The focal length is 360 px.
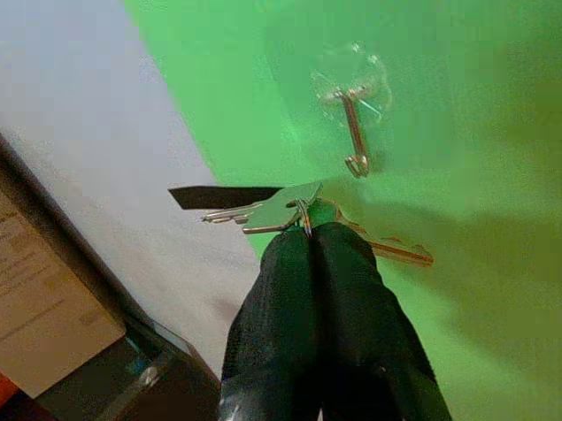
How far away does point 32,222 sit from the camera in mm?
532

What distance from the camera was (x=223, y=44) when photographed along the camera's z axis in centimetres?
12.0

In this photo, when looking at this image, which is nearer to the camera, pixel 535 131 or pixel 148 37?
pixel 535 131

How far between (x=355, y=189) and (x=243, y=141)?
53 millimetres

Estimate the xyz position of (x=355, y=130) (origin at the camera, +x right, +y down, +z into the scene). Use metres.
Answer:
(0.022, -0.023, 0.104)

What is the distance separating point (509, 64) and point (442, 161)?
0.091 feet

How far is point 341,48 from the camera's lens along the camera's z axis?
0.09m

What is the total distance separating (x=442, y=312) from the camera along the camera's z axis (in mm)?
131

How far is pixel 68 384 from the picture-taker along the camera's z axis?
1.942ft

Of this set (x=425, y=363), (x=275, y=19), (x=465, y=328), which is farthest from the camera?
(x=465, y=328)

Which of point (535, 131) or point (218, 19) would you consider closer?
point (535, 131)

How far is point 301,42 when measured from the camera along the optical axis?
100 mm

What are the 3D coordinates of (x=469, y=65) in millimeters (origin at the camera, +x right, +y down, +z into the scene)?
(41, -32, 77)

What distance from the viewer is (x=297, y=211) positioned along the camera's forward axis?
0.375ft

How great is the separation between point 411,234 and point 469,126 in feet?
0.14

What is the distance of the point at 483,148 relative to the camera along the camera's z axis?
0.09 meters

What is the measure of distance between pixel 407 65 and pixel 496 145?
2.8 cm
